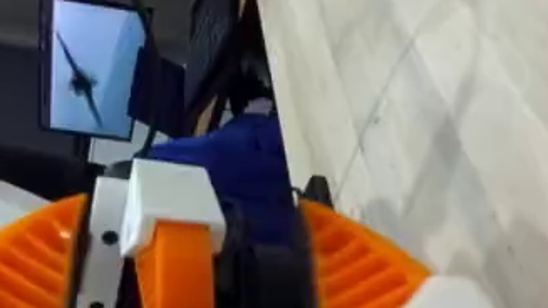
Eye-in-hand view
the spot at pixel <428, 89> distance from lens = 0.40 m.
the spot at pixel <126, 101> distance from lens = 2.14 m.
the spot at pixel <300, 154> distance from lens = 0.61 m.
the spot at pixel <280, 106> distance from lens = 0.71 m.
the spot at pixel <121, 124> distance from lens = 2.22 m.
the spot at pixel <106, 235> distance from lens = 0.27 m.
